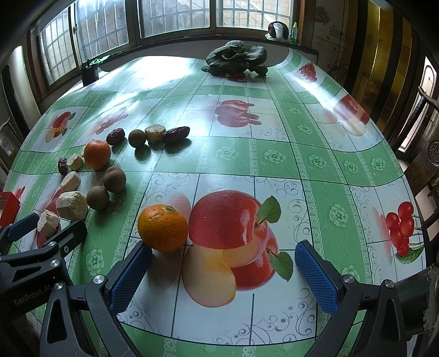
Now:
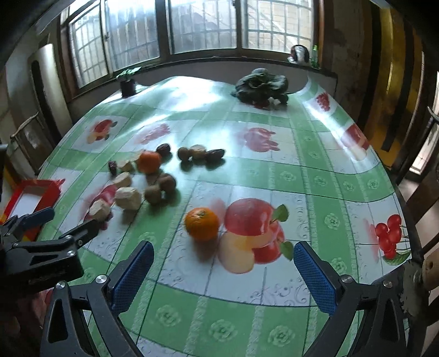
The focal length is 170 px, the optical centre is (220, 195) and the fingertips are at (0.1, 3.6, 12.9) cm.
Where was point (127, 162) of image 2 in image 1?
[76, 158]
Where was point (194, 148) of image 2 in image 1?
[150, 129]
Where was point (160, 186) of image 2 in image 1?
[105, 185]
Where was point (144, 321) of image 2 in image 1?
out of view
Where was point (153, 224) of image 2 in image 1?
[100, 238]
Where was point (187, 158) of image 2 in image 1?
[142, 143]
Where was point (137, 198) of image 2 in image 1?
[80, 205]
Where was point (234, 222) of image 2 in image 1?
[203, 229]
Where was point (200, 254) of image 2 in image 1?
[160, 279]
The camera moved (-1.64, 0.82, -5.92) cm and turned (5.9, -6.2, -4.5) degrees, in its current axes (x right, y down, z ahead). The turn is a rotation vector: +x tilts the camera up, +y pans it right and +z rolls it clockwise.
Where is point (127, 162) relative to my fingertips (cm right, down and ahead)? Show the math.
In image 1: (76, 158)
Lens distortion: too large to triangulate
Estimated depth ~ 24.1 cm
Right of the camera ~ -15.0 cm
Down from the camera ~ -5.2 cm
From the fingertips = (right, down, depth) - fingertips = (-15.0, -5.2, 24.1) - (0.1, 3.6, 12.9) = (-15.1, -8.8, 11.2) cm
Would closing now pinch that exact spot? no
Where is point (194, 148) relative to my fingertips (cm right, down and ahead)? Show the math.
In image 1: (150, 129)
Lens distortion: too large to triangulate
Estimated depth ~ 24.9 cm
Right of the camera ~ -4.0 cm
Down from the camera ~ -7.1 cm
From the fingertips = (right, down, depth) - fingertips = (-4.0, -7.1, 24.9) - (0.1, 3.6, 12.9) = (-4.1, -10.7, 12.0) cm
Would closing now pinch that exact spot? no
